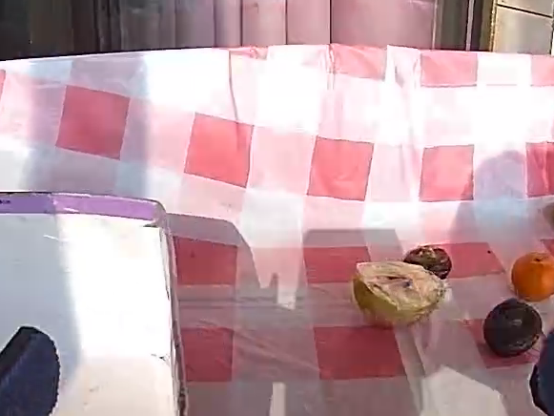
A cursor meant for the dark round fruit at x=512, y=325 was placed on the yellow-green fruit at x=390, y=296 by mistake. Which direction, as seen in this photo, corrects it: left or right?
a) right b) left

a

Suppose someone exchanges the positions of the dark round fruit at x=512, y=325 and the yellow-green fruit at x=390, y=296; where would the yellow-green fruit at x=390, y=296 sit relative to the dark round fruit at x=512, y=325 in the photo, left or right?
a) left b) right

b

To push the small orange at x=533, y=274 off the nearer of the photo's left and right edges, which side of it do I poke, right or left?
a) right b) left

b

